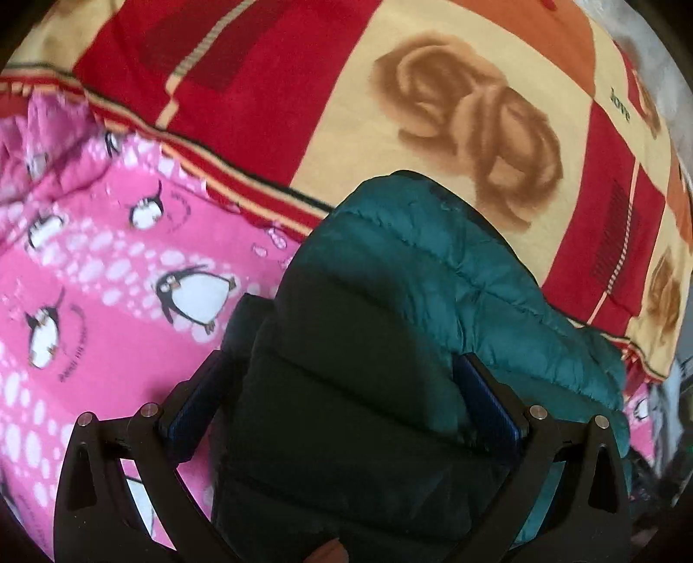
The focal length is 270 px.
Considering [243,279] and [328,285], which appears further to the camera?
[243,279]

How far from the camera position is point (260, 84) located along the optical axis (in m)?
0.169

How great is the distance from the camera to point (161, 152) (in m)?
0.181

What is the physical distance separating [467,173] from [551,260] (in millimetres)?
135

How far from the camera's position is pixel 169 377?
0.112 meters

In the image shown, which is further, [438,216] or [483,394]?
[438,216]

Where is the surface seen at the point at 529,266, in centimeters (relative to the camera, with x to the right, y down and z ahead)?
(18.8, -1.8, 22.2)

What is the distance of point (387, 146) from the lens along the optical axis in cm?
19.4

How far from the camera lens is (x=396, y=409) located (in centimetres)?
9.2

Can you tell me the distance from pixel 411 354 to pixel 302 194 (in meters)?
0.157

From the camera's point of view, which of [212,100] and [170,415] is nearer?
[170,415]

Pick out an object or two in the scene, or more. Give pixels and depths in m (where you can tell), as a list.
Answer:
- pink penguin-print cover (108, 282)
- teal quilted jacket (433, 269): 0.129 m

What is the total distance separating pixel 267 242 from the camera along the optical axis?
21.1cm

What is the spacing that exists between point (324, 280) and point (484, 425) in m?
0.092

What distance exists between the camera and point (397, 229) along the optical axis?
0.136m

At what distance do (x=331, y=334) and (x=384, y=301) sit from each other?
0.031 meters

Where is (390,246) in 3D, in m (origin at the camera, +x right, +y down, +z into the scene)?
(0.024, -0.019, 0.132)

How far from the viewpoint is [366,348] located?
0.103m
